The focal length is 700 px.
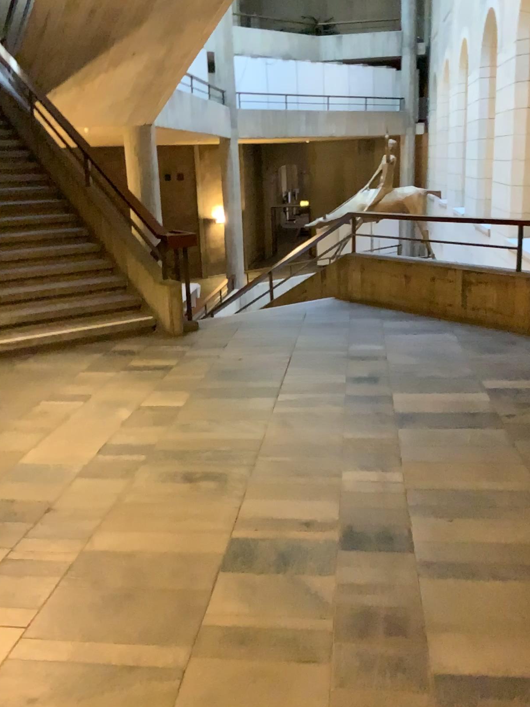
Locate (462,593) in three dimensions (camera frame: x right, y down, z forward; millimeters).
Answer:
(705, 857, 2520)

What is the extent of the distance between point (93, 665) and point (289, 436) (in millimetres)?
1938

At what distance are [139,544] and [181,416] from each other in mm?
1476

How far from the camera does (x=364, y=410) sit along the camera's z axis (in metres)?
4.32

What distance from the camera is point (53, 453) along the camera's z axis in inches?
154

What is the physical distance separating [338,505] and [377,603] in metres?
0.73

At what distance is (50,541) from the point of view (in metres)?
2.98

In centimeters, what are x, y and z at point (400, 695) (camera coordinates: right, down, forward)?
(40, 100, 207)

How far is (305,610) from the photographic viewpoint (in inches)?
97.5

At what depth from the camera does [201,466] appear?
3.66 meters

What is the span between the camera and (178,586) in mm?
2642

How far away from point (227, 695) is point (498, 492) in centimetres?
168

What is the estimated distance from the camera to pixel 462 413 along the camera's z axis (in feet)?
13.7

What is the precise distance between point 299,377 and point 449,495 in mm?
1934

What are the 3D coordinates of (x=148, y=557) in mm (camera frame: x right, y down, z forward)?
(-467, 822, 2838)

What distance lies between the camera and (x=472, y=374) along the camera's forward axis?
4908 millimetres

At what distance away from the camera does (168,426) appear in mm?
4203
